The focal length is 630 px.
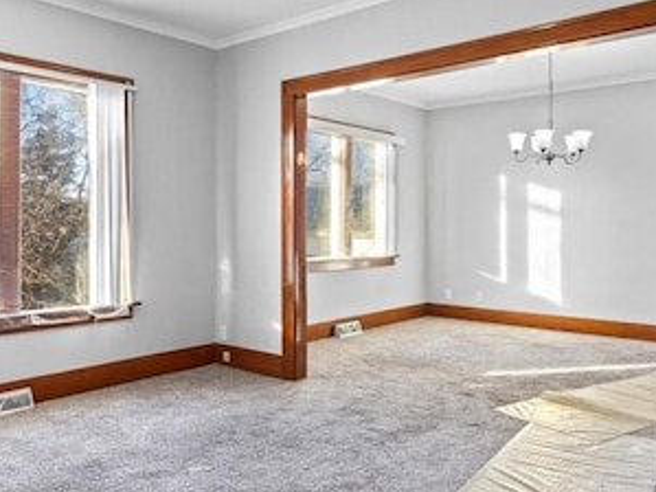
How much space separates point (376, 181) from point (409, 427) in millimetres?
4337

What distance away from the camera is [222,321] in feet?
18.0

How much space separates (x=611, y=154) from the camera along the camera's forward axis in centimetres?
711

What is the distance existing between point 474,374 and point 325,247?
249 centimetres

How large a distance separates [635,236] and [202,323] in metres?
4.65

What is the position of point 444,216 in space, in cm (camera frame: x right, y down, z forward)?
(149, -40, 842)

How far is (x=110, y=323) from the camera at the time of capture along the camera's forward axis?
467 cm

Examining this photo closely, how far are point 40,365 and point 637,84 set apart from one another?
21.2 ft

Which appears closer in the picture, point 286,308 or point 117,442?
point 117,442

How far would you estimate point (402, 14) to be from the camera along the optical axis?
14.2 feet

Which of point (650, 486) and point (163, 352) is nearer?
point (650, 486)

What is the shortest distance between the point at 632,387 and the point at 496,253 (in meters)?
3.21

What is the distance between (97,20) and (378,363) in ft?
11.9

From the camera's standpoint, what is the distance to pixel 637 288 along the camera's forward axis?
6.96 m

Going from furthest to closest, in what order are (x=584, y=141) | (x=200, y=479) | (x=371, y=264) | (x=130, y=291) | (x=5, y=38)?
(x=371, y=264), (x=584, y=141), (x=130, y=291), (x=5, y=38), (x=200, y=479)

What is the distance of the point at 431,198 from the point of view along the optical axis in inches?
335

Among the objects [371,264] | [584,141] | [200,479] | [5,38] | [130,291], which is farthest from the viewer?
[371,264]

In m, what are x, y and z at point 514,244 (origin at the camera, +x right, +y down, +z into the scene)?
(2.21, -0.03, 7.81)

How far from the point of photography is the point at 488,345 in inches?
256

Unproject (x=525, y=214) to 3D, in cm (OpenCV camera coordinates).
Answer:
(232, -39, 774)

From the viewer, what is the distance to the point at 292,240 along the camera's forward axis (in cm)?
503

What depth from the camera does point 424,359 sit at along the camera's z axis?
19.3 ft

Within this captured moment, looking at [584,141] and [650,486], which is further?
[584,141]
